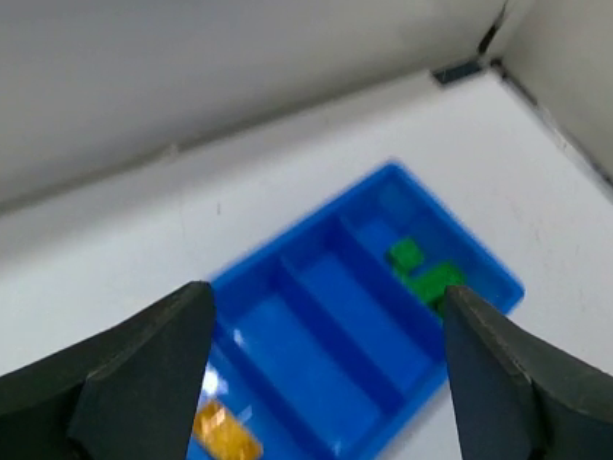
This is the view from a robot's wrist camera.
<question>In the approach direction, what's the distance between the fingertips and the tray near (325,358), in mm?</question>
<answer>178</answer>
